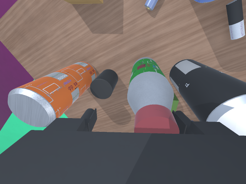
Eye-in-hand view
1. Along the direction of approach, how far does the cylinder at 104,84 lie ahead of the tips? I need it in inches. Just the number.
3.1
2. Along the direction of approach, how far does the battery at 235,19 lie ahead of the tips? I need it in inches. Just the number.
3.4
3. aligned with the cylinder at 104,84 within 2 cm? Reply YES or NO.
NO
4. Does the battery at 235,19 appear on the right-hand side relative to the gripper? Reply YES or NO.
YES
